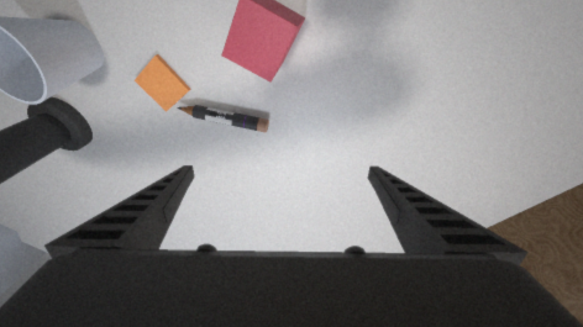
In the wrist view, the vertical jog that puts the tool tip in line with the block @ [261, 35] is 6 cm up.
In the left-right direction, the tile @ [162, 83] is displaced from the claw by 15 cm left.
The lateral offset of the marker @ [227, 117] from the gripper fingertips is 6 cm left.
